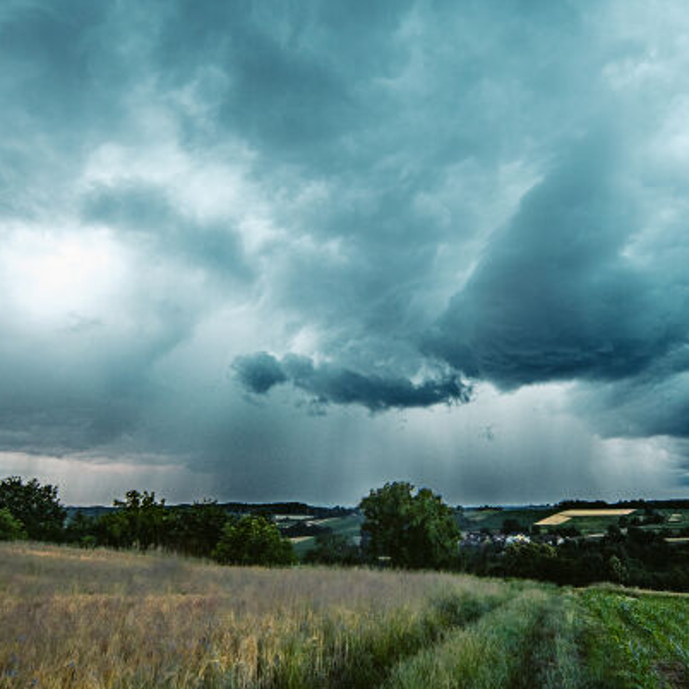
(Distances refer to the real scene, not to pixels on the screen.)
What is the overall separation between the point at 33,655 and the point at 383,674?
6011 mm

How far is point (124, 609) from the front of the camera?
1138 centimetres

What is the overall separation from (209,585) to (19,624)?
884 cm

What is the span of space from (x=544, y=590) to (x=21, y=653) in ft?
156

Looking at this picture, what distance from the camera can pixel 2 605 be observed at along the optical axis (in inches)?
425

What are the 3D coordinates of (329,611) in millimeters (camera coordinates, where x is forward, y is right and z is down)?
(11920, -177, 6415)

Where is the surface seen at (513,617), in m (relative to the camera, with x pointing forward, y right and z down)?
(18.05, 6.58, 10.42)

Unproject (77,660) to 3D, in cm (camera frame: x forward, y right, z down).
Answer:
(684, -331, 410)

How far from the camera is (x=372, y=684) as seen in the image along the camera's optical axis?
8989 millimetres

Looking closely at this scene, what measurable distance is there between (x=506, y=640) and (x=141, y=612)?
350 inches

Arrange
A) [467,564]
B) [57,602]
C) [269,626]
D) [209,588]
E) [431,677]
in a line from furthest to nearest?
[467,564]
[209,588]
[57,602]
[269,626]
[431,677]

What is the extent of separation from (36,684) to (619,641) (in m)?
13.7

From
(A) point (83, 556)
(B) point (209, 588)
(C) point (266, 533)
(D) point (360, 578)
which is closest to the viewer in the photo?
(B) point (209, 588)

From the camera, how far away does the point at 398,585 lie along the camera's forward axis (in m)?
19.4

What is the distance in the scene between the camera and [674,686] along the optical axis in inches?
341

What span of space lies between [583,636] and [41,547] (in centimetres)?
3258

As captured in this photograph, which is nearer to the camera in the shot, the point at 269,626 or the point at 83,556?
the point at 269,626

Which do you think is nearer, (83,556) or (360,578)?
(360,578)

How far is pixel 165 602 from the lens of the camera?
1267 centimetres

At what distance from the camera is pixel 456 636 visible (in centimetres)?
1265

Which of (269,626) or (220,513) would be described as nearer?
(269,626)

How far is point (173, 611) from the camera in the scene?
37.1 ft

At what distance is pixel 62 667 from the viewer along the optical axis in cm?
646
